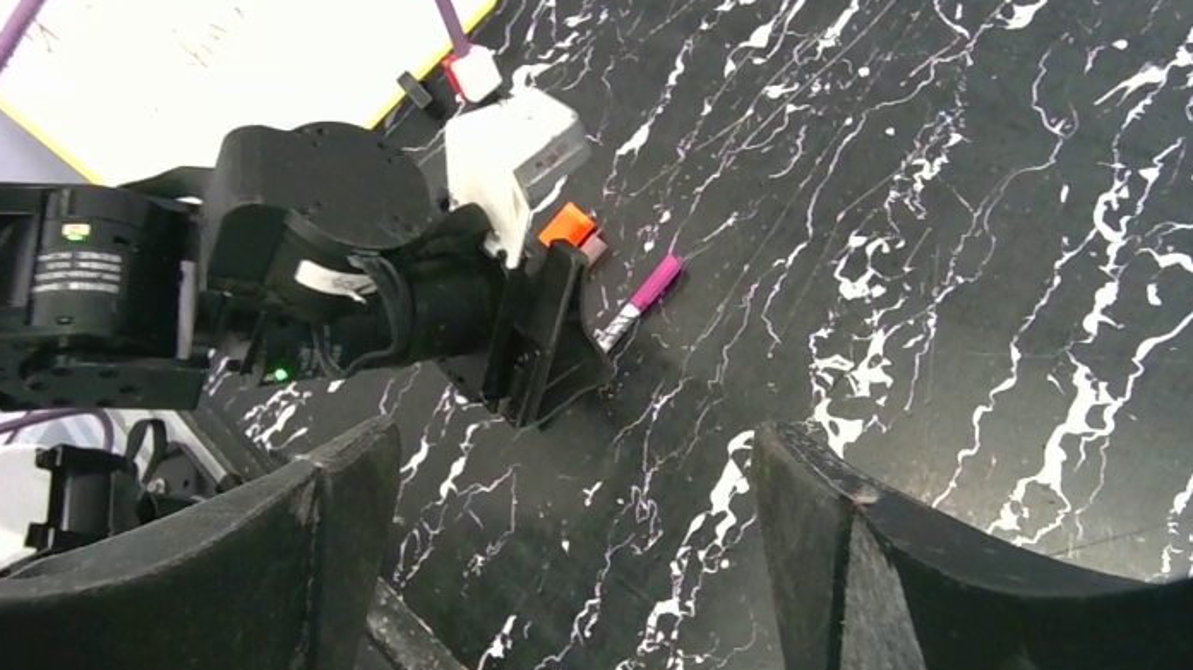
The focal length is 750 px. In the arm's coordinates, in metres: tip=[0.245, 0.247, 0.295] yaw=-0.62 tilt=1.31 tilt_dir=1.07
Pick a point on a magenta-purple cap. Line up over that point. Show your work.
Magenta-purple cap: pixel (667, 269)
Going straight down, the gripper lands at: (820, 573)
Gap right in the image ≈ -0.068 m
Gap up in the image ≈ 0.186 m
Image right, in the arm's axes = (cos(yaw), sin(yaw)) = (cos(-0.62), sin(-0.62)) = (0.814, -0.581)
Image up, in the arm's axes = (-sin(yaw), cos(yaw)) = (0.581, 0.814)
Move = gap right · image right + gap up · image up = -0.068 · (0.814, -0.581) + 0.186 · (0.581, 0.814) = (0.053, 0.191) m
Goal = tip + move = (0.245, 0.247) + (0.053, 0.191) = (0.298, 0.438) m
Distance to move = √(0.053² + 0.191²) = 0.198 m
Lined up already (within 0.02 m)? 0.198 ≥ 0.02, so no
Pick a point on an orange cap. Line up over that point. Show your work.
Orange cap: pixel (576, 220)
Going straight down, the gripper lands at: (820, 573)
Gap right in the image ≈ -0.127 m
Gap up in the image ≈ 0.235 m
Image right, in the arm's axes = (cos(yaw), sin(yaw)) = (cos(-0.62), sin(-0.62)) = (0.814, -0.581)
Image up, in the arm's axes = (-sin(yaw), cos(yaw)) = (0.581, 0.814)
Move = gap right · image right + gap up · image up = -0.127 · (0.814, -0.581) + 0.235 · (0.581, 0.814) = (0.033, 0.265) m
Goal = tip + move = (0.245, 0.247) + (0.033, 0.265) = (0.278, 0.512) m
Distance to move = √(0.033² + 0.265²) = 0.267 m
Lined up already (within 0.02 m)? 0.267 ≥ 0.02, so no
